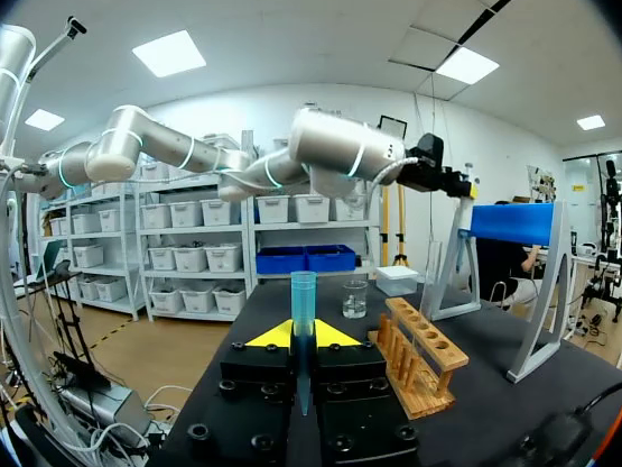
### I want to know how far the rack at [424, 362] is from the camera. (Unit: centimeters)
about 31.1 cm

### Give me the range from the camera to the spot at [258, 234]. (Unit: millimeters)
about 2477 mm

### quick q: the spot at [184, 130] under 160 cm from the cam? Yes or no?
no

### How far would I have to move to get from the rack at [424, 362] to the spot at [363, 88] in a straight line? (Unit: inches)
about 117.2 in

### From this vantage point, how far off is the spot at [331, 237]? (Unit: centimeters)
about 257.1 cm

